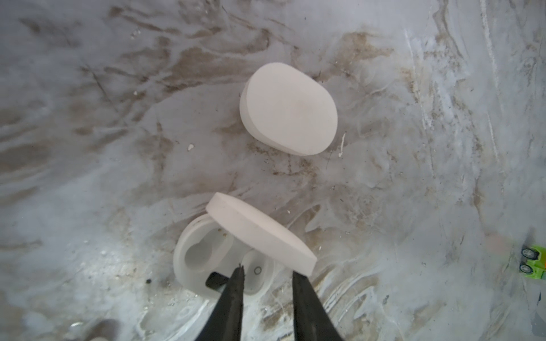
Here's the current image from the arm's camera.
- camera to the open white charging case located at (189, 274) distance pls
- Its depth is about 3.8 in.
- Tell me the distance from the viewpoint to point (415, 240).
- 7.5 in from the camera.
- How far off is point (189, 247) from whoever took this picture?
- I'd say 3.8 in.
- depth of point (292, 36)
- About 5.1 in from the camera.
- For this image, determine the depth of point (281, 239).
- Its depth is about 3.0 in.
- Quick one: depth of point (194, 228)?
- Maybe 3.8 in.
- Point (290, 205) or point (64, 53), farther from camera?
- The farther one is point (290, 205).
